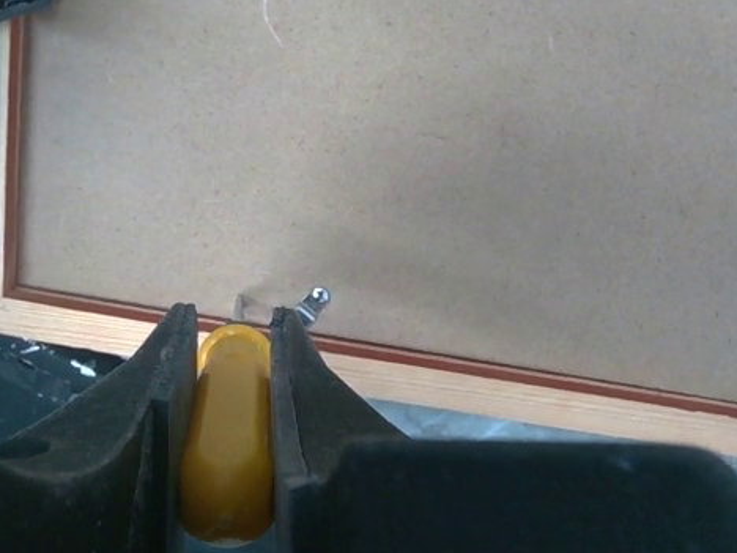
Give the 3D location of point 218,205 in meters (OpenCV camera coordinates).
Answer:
(-0.049, -0.023, 0.218)

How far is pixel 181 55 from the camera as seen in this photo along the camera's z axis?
20.1 centimetres

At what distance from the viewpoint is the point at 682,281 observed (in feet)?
0.78

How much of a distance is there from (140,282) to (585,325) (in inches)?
5.88

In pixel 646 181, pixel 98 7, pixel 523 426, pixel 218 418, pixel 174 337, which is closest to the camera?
pixel 218 418

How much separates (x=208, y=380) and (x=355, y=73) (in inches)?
5.19

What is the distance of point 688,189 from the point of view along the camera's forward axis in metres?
0.23

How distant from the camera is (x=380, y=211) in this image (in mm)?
222

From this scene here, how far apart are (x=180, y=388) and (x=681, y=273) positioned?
18.8cm

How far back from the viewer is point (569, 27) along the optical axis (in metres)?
0.21

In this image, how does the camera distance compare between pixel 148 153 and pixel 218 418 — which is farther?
pixel 148 153

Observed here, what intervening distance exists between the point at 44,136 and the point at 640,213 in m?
0.19

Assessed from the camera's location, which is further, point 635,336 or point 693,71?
point 635,336

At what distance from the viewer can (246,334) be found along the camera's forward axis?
0.12 meters

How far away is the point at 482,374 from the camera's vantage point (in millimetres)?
240

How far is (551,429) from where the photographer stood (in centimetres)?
26.0

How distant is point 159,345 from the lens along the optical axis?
0.11 metres

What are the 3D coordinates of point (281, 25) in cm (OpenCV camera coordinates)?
(-2.6, -7.6, 20.0)

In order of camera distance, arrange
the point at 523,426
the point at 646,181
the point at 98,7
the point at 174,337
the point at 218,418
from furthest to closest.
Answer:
the point at 523,426 → the point at 646,181 → the point at 98,7 → the point at 174,337 → the point at 218,418

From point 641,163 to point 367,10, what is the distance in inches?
3.79

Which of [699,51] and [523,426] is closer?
[699,51]

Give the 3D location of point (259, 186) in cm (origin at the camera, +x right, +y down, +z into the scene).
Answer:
(-3.6, -2.9, 21.7)

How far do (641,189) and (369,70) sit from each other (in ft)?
0.30
